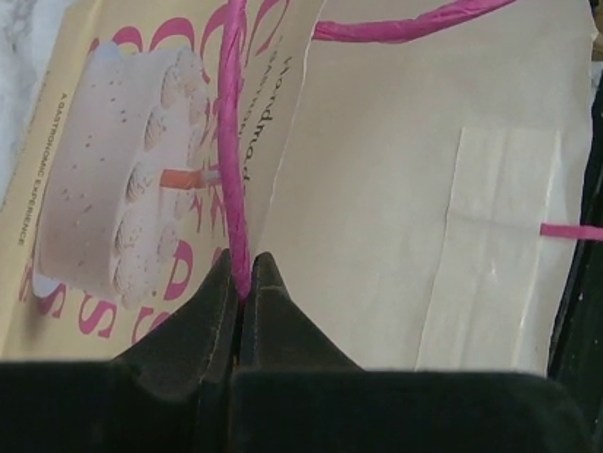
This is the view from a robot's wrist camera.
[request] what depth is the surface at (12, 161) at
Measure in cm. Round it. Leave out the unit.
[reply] 39
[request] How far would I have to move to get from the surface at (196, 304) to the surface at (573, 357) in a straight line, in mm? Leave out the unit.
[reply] 446
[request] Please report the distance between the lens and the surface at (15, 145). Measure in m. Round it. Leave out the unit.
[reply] 0.39
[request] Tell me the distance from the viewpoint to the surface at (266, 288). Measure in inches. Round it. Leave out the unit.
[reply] 4
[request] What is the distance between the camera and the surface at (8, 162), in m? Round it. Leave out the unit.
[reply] 0.39
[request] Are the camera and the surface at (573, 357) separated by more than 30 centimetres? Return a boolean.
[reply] true
